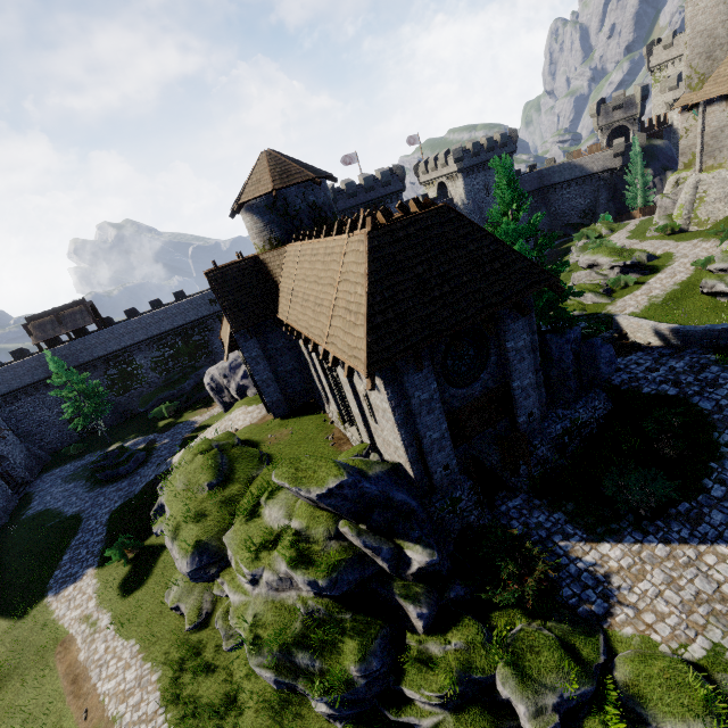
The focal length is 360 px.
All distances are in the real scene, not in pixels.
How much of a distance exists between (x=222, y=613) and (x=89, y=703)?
7.09 m

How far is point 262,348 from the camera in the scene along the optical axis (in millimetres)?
20781

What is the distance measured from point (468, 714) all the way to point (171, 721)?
35.1 feet

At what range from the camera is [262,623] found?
11.4m

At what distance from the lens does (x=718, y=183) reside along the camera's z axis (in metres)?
31.3

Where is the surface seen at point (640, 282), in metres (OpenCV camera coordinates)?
(20.85, -6.12, 27.41)

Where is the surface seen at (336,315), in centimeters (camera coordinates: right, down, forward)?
(-93, -162, 1216)

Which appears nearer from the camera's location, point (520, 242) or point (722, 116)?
point (520, 242)

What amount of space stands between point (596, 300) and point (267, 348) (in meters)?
23.9

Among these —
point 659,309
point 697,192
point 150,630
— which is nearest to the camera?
point 150,630

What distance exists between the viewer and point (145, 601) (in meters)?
17.8

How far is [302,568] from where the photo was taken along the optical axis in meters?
10.9

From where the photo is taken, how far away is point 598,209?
55.9 metres

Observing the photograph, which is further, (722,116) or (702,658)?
(722,116)

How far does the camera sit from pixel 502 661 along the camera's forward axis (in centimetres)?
934

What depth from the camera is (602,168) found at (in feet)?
176

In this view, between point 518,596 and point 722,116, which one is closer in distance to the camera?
point 518,596

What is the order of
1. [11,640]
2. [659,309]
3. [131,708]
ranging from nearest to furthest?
[131,708]
[11,640]
[659,309]

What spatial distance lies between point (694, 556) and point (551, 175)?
6193 cm

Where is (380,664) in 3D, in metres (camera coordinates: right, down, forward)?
(0.45, 8.21, 9.94)

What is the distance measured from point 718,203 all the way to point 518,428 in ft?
116

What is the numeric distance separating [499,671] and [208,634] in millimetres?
12196

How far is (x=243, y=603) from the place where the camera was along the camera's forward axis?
12383 millimetres
